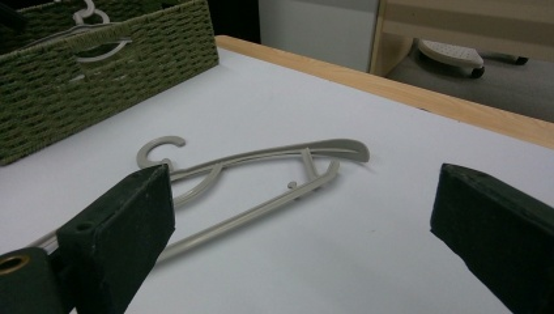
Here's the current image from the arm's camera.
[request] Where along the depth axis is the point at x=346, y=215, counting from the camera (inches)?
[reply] about 11.0in
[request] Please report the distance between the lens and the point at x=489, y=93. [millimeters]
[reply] about 1475mm
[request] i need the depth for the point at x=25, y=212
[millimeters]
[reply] about 308mm
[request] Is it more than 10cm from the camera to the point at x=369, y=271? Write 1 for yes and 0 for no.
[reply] 1
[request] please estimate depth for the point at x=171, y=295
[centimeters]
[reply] about 23.1cm
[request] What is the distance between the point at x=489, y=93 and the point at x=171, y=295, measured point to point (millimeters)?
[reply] about 1785mm
